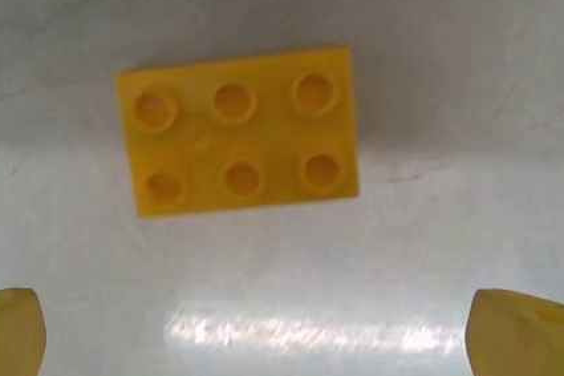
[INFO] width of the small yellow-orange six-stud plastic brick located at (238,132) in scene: 3.1 cm
